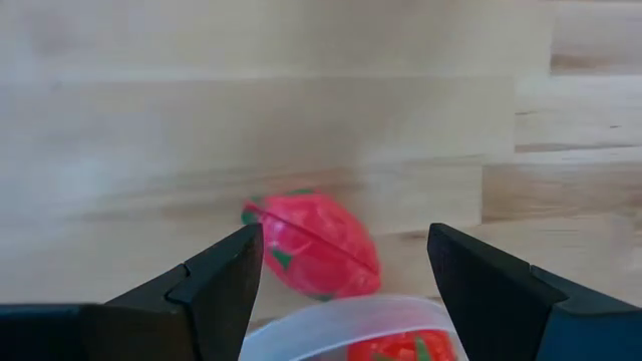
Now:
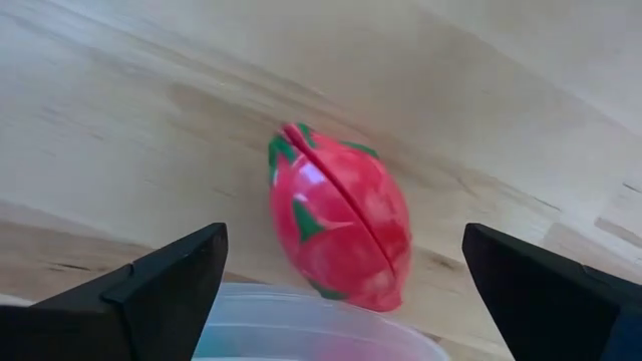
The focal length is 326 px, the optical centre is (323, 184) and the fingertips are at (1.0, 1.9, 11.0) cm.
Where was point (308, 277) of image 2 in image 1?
[303, 292]
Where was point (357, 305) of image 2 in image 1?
[347, 296]
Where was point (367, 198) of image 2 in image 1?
[318, 223]
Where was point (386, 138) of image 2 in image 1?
[322, 171]
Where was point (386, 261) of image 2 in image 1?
[354, 260]
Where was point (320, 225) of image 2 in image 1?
[292, 254]
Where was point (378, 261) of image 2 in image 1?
[350, 261]
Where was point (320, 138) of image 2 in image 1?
[270, 198]
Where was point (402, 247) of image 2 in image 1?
[363, 245]
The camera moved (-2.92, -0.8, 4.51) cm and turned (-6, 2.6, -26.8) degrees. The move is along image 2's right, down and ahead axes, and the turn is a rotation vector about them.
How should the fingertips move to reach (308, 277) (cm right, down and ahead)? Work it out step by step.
Match in image 1: (303, 292)
Lens distortion: small
Without the rotation = (303, 292) rotated by (6, -2.6, 26.8) degrees = (251, 234)
Disparity in x = 251 − 308 = -57 px
Pixels from centre = 251 − 323 = -72 px
Depth = (focal length × move right − pixels from centre × move ahead) ÷ disparity = (326 × (-2.92) − (-72) × 4.51) ÷ (-57) = (-951.92 − (-324.72)) ÷ (-57) = -627.2 ÷ (-57) = 11.0 cm
Right of the camera = (x − centre x) × depth ÷ focal length = (308 − 323) × 11.0 ÷ 326 = -0.5 cm
Down from the camera = (y − centre y) × depth ÷ focal length = (277 − 184) × 11.0 ÷ 326 = 3.1 cm
Offset = (right, down, depth) − fingertips = (-0.5, 3.1, 11.0) − (1.0, 1.9, 11.0) = (-1.5, 1.2, 0.0) cm
If I closed now, would that point be between the fingertips? maybe
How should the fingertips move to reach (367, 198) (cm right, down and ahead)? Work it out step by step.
Match in image 1: (318, 223)
Lens distortion: small
Without the rotation = (318, 223) rotated by (6, -2.6, 26.8) degrees = (295, 180)
Disparity in x = 295 − 367 = -72 px
Pixels from centre = 295 − 323 = -28 px
Depth = (focal length × move right − pixels from centre × move ahead) ÷ disparity = (326 × (-2.92) − (-28) × 4.51) ÷ (-72) = (-951.92 − (-126.28)) ÷ (-72) = -825.64 ÷ (-72) = 11.5 cm
Right of the camera = (x − centre x) × depth ÷ focal length = (367 − 323) × 11.5 ÷ 326 = 1.6 cm
Down from the camera = (y − centre y) × depth ÷ focal length = (198 − 184) × 11.5 ÷ 326 = 0.5 cm
Offset = (right, down, depth) − fingertips = (1.6, 0.5, 11.5) − (1.0, 1.9, 11.0) = (0.6, -1.4, 0.5) cm
If I closed now, would that point be between the fingertips? maybe
